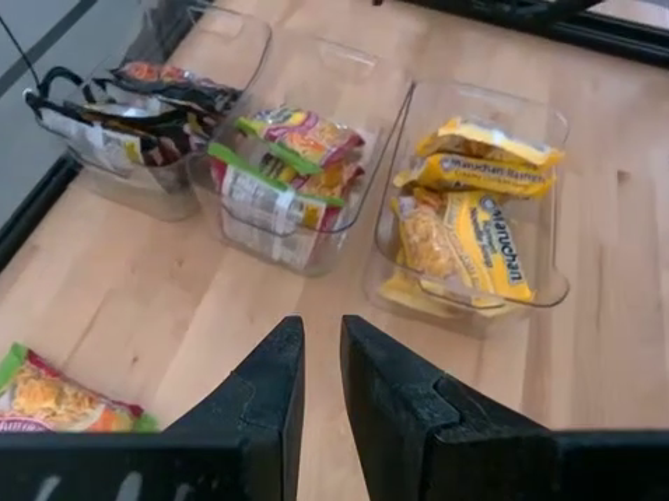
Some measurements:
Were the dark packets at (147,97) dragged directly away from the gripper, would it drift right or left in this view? left
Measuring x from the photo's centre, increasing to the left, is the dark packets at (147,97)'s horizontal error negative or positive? positive
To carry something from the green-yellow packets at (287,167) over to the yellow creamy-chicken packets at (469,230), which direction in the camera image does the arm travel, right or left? right
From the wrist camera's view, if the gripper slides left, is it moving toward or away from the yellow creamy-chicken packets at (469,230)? away from
